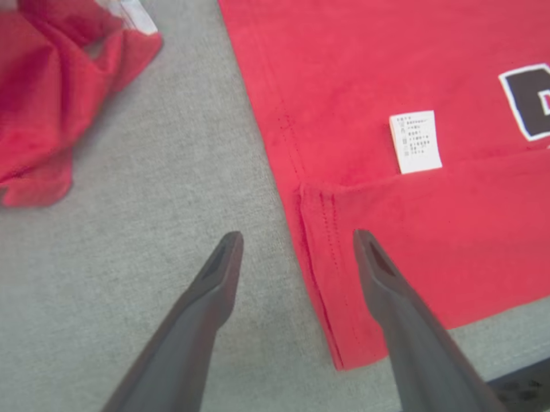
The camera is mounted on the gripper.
Prompt: Is the camera more than 0.2 meters away from the surface at <293, 145>? Reply YES or NO.
Response: NO

Prompt: From where this photo was taken, how far away is the surface at <391, 39> in metres?
Response: About 0.156 meters

Prompt: The surface at <532, 315> — depth in metres?
Response: About 0.140 meters

